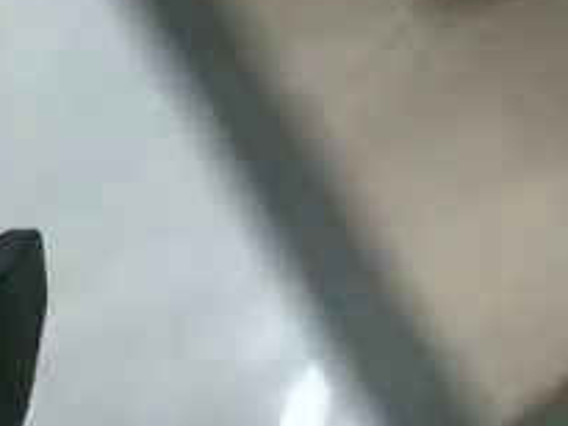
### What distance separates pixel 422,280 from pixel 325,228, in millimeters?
Approximately 30 mm.

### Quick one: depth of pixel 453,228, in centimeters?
It's roughly 25.2 cm from the lens.

